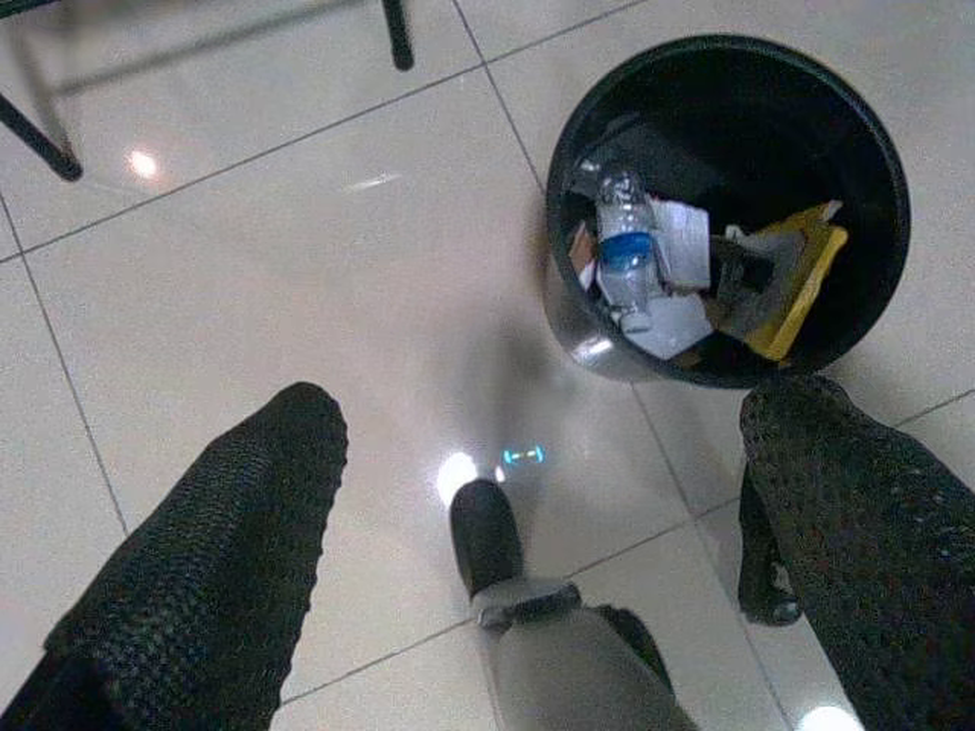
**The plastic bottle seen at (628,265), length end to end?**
0.158 m

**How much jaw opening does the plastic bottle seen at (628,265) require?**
0.049 m

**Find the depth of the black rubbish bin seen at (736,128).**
0.520 m

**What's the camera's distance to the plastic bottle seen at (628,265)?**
0.570 m

